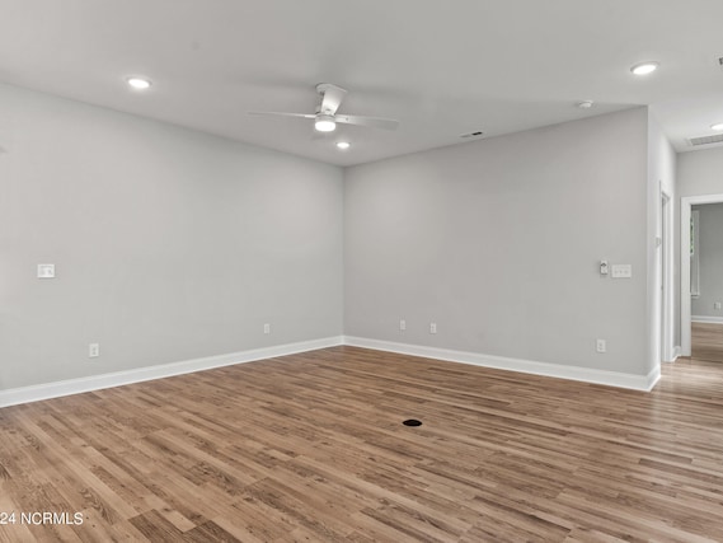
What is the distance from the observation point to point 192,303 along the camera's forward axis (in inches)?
209

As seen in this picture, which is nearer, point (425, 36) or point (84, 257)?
point (425, 36)

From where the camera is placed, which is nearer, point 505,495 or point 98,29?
point 505,495

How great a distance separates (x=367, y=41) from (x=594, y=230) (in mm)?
3097

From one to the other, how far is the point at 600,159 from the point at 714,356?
354cm

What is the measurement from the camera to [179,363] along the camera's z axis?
5.18m

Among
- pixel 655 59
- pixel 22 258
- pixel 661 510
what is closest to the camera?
pixel 661 510

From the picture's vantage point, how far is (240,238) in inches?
228

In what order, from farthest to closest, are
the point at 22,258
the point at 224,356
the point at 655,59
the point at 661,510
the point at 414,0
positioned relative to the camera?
the point at 224,356 > the point at 22,258 > the point at 655,59 > the point at 414,0 > the point at 661,510

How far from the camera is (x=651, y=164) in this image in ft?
14.6

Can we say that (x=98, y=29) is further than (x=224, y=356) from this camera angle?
No

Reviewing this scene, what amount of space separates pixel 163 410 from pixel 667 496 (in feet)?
11.8

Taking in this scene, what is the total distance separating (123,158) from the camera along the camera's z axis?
15.6ft

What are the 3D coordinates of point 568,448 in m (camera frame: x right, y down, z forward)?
(1.37, 1.17, 2.96)

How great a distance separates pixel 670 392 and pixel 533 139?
9.81ft

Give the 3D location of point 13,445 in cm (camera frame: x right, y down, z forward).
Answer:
(-232, 116, 312)

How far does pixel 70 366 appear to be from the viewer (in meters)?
4.39

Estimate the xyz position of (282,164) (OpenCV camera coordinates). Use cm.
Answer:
(-107, -146, 627)

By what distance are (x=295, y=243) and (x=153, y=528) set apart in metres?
4.64

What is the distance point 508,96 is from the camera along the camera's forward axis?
4.13m

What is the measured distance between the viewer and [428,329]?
6.15 meters

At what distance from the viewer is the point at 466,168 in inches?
226

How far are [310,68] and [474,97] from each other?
1.56 m
